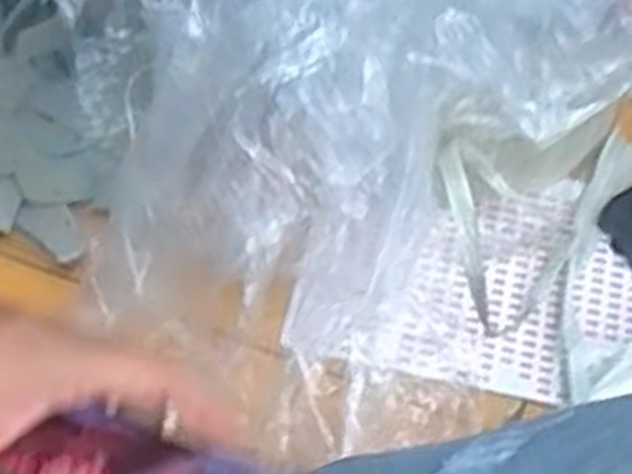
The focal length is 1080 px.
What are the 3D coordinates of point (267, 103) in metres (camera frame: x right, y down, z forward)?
(-0.025, -0.067, 0.544)

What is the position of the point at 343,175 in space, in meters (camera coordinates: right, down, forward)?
(0.014, -0.031, 0.546)

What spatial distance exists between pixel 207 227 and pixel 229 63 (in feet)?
0.30

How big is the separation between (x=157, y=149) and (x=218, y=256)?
0.07m

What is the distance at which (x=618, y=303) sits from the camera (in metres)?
0.63

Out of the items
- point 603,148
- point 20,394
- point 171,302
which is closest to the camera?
point 20,394

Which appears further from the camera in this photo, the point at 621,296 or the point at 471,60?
the point at 621,296

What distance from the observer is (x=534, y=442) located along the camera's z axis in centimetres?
42.1

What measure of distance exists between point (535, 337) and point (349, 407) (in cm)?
11.8

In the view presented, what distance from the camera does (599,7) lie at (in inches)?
23.94

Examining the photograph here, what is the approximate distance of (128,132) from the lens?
1.974ft

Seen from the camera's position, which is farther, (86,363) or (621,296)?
(621,296)

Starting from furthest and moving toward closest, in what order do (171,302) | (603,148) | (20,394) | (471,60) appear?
(603,148)
(171,302)
(471,60)
(20,394)

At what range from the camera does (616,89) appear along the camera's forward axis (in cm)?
61.2

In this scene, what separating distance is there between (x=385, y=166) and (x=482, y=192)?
0.12 meters

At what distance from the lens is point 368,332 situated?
0.58 meters

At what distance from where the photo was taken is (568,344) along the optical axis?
2.011 feet

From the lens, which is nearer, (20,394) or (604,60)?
(20,394)

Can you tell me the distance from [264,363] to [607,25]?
10.65 inches

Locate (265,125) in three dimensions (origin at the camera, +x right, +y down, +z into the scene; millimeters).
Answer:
(-26, -57, 550)

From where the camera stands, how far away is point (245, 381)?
0.60 metres

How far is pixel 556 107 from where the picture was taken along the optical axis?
1.983 ft

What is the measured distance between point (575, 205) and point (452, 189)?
4.47 inches
